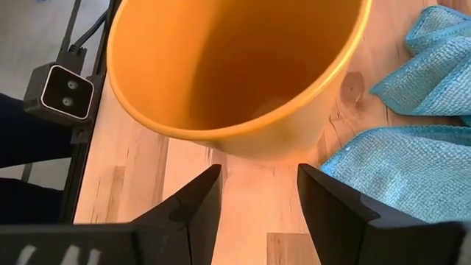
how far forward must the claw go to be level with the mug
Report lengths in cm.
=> 4.7 centimeters.
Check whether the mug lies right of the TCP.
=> No.
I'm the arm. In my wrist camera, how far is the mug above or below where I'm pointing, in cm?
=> 4.3 centimeters up.
